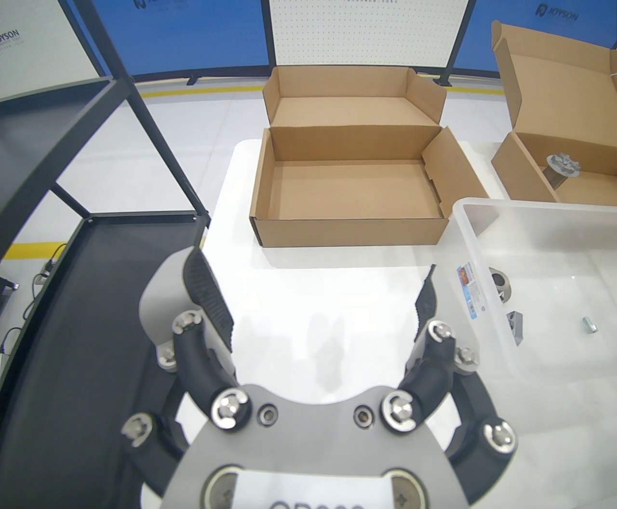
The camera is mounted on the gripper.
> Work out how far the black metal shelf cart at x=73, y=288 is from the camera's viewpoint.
It's 21 inches away.
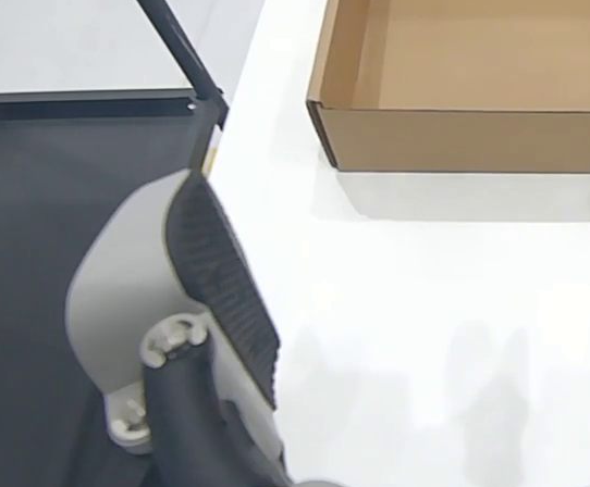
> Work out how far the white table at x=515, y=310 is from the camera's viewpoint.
It's 11 inches away.
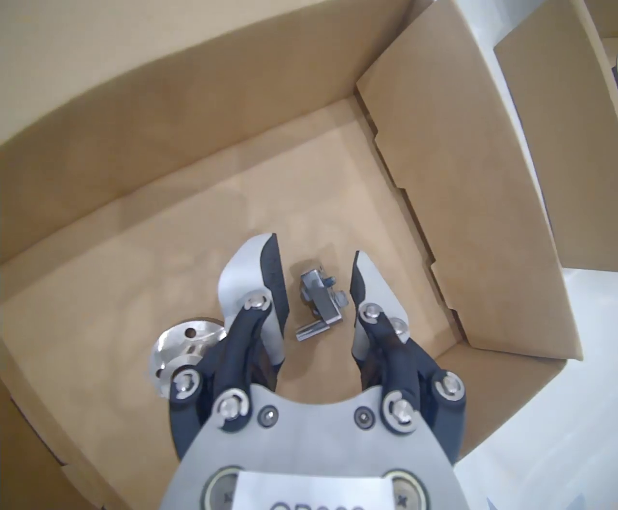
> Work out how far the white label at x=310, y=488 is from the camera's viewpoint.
It's 2 inches away.
